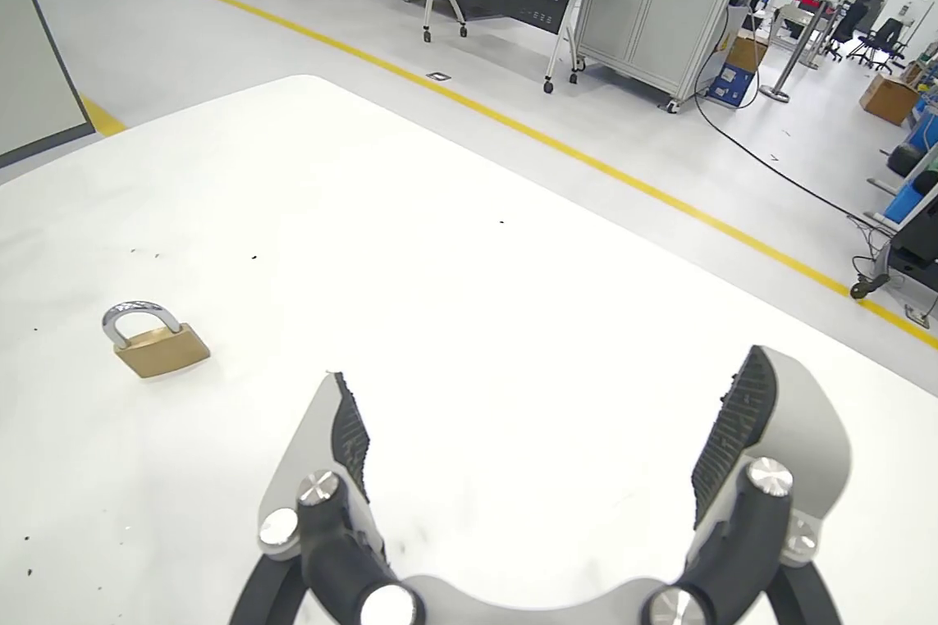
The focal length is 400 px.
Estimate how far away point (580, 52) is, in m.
2.682
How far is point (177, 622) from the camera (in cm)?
19.0
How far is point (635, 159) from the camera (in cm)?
209.1
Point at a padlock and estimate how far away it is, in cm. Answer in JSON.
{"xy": [172, 347], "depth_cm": 25.7}
